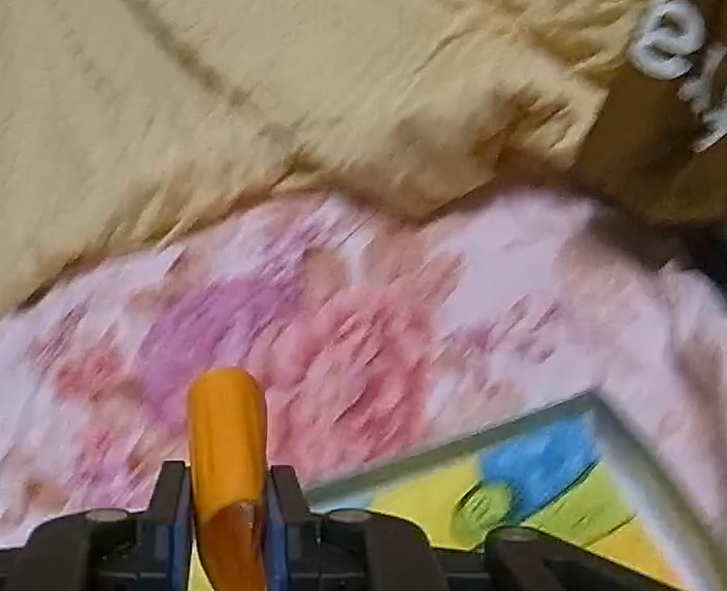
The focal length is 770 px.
- Which is nearer in depth, the surface at (636, 502) or the surface at (647, 240)?
= surface at (636, 502)
- How far does the orange strip lie from the point of view of this shot? (Unit: cm) Number only.
= 13.5
- Along the viewing direction, how far away is the surface at (681, 382)? (Unit: cm) Number only.
= 43.8
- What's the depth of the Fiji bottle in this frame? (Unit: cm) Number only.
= no Fiji bottle visible
